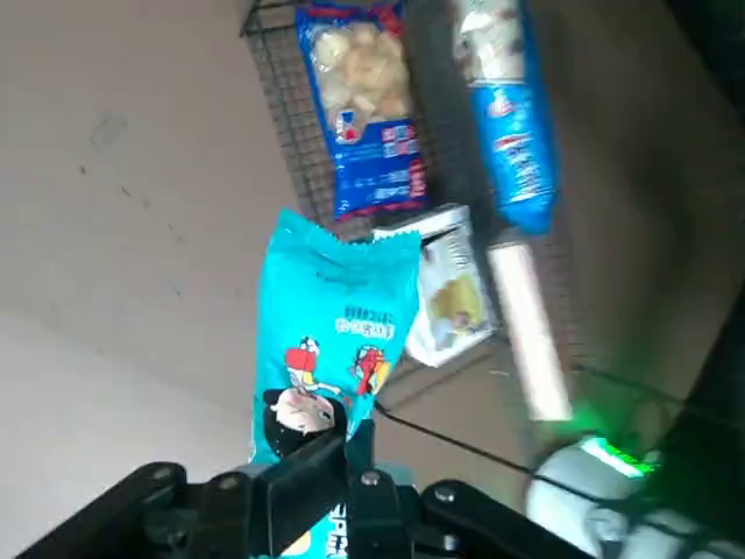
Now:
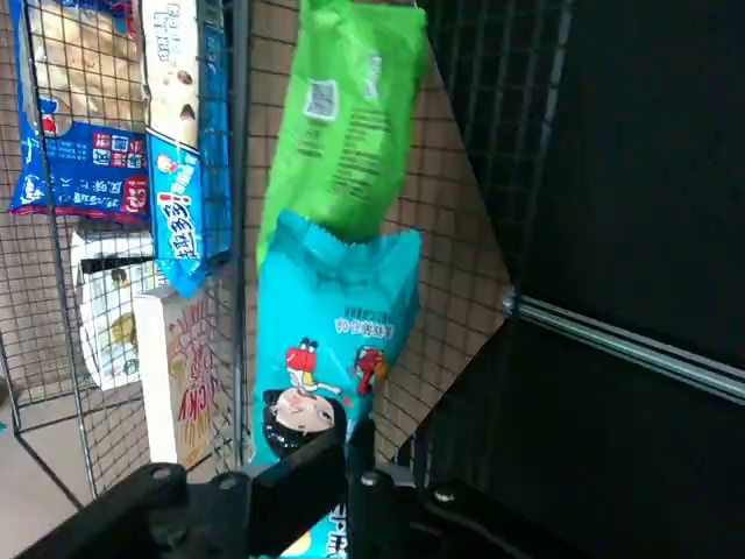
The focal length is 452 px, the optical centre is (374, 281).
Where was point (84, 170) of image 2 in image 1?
[381, 166]
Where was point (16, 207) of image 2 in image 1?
[339, 216]
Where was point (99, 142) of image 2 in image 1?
[387, 136]
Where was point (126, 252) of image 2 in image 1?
[425, 232]
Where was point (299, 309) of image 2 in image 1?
moved
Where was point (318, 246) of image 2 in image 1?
moved
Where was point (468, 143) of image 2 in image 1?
[691, 24]
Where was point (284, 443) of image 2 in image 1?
moved
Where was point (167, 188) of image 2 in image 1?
[506, 130]
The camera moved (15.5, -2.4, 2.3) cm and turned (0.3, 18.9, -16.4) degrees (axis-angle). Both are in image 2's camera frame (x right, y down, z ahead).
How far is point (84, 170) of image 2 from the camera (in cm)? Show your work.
In image 1: (381, 166)
Lens distortion: small
Without the rotation = (381, 166) rotated by (-0.3, -18.9, 16.4) degrees = (263, 149)
Parallax in x = 263 - 84 = 179 px
Pixels from centre = 263 - 374 = -111 px
Depth = (focal length · move right - pixels from centre · move ahead) / parallax = (452 · 15.5 - (-111) · 2.3) / 179 = (7006 - (-255.3)) / 179 = 7261.3 / 179 = 40.6 cm
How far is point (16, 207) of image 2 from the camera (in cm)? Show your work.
In image 1: (339, 216)
Lens distortion: small
Without the rotation = (339, 216) rotated by (-0.3, -18.9, 16.4) degrees = (203, 183)
Parallax in x = 203 - 16 = 187 px
Pixels from centre = 203 - 374 = -171 px
Depth = (focal length · move right - pixels from centre · move ahead) / parallax = (452 · 15.5 - (-171) · 2.3) / 187 = (7006 - (-393.3)) / 187 = 7399.3 / 187 = 39.6 cm
